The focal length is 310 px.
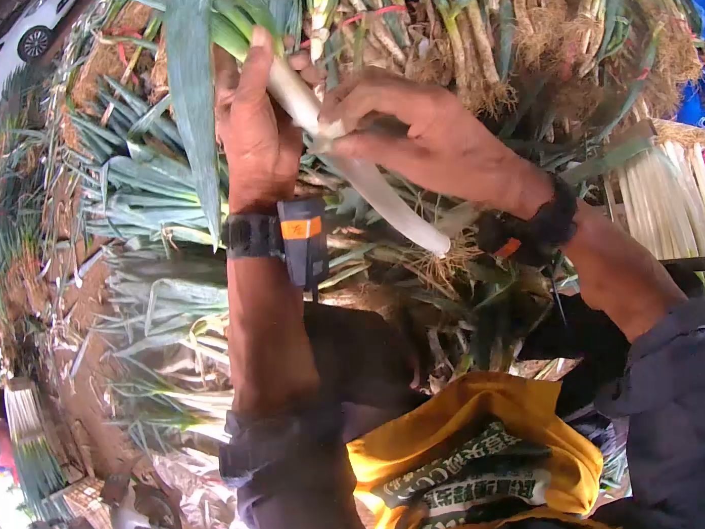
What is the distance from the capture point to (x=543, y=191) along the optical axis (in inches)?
7.72

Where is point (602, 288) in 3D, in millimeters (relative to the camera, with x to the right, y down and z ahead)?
(223, 20, 214)

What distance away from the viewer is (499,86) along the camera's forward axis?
0.54 m

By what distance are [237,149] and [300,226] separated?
86mm

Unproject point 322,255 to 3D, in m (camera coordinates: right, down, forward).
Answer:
(-0.024, -0.007, 0.255)

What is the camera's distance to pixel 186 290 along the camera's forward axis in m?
0.70

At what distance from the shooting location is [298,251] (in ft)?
0.80

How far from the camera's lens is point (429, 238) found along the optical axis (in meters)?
0.37

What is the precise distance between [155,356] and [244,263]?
2.746 feet

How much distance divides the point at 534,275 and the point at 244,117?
605mm

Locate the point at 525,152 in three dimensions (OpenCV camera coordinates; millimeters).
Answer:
(452, -305, 702)

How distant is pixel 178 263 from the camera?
2.455ft

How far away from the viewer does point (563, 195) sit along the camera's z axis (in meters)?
0.62

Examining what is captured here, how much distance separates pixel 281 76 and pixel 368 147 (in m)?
0.11

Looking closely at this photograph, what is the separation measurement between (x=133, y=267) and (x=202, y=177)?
28.52 inches

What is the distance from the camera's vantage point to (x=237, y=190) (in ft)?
0.80

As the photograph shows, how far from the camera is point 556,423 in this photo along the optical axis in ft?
0.98
